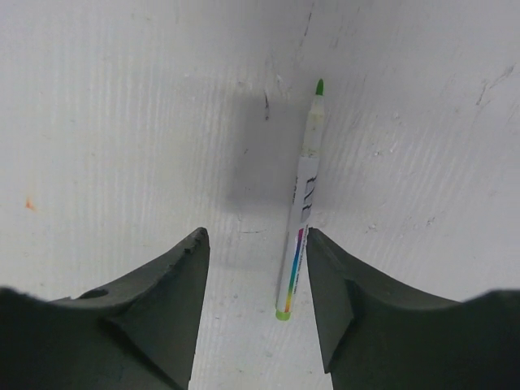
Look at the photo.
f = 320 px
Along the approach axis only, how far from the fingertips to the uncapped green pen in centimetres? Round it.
2
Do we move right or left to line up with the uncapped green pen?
right
